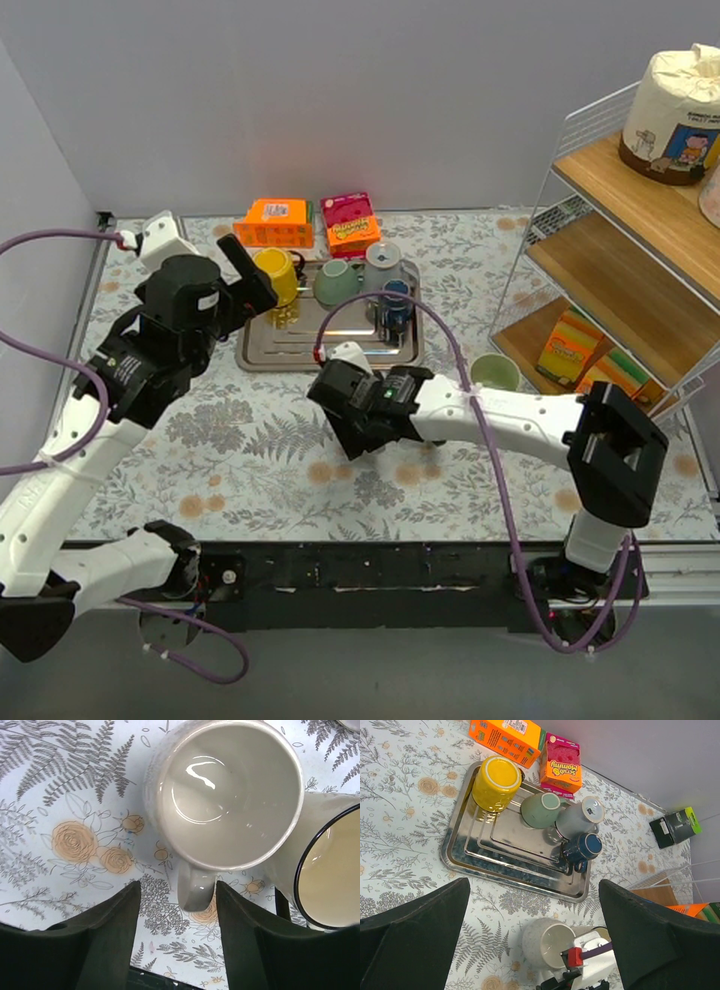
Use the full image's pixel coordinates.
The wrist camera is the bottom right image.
### How far laterally do the gripper fingers have to travel to be aligned with the steel tray @ [461, 855]?
left 14.7 cm

### How far is the blue mug @ [582, 846] displaced sideways from the gripper fingers?
right 10.3 cm

### how far in front of the tool tip is the yellow mug @ [495, 782], along the approach
29.1 cm

### How much do the fingers need to go left or right to get in line with the yellow mug @ [495, 782]?
left 7.6 cm

### Tell me which way, left or right, the TCP should go for the grey mug @ [582, 815].
right

### my fingertips and the green mug @ [540, 809], less than 55 cm apart?
yes

